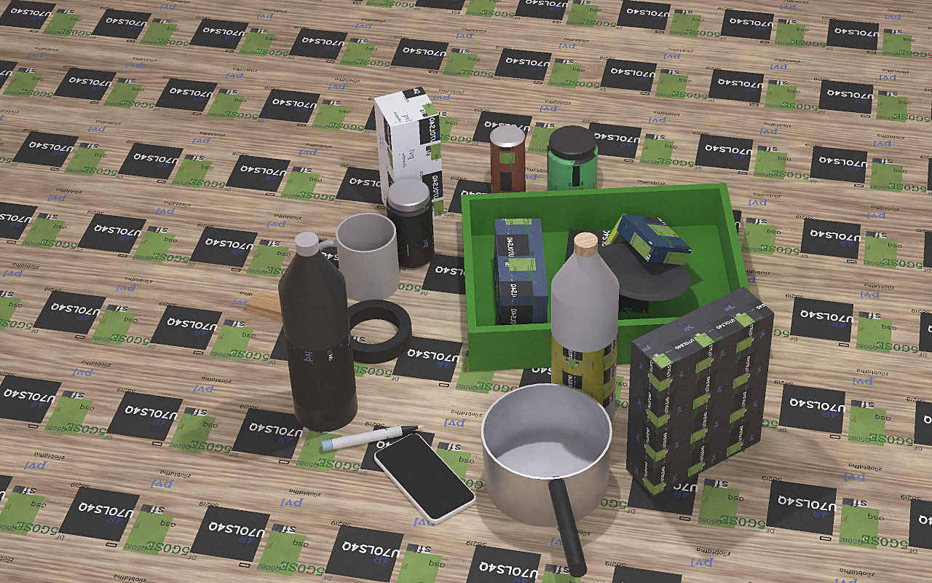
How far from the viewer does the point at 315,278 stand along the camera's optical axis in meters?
2.394

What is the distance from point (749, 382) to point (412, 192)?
606 millimetres

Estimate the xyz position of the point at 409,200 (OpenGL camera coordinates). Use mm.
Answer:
(-82, 132, -2721)

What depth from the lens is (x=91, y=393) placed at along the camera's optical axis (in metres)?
2.629

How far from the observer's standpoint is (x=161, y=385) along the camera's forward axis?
8.645ft

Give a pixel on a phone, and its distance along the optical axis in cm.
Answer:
(424, 478), 248.1 cm

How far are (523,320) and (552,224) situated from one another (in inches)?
10.10

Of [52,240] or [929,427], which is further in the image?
[52,240]

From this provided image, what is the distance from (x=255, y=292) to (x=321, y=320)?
35.0cm

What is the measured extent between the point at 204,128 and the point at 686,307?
0.880m

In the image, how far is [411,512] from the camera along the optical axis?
2448 millimetres

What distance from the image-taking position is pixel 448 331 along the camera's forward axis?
2698 millimetres

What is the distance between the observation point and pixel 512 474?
7.775 feet

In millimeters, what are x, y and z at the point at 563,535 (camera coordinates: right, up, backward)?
(118, -297, -2269)

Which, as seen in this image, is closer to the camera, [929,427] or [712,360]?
[712,360]

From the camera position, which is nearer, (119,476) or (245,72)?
(119,476)

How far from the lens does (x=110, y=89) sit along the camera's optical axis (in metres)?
3.160

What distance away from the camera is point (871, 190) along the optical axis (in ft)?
9.524
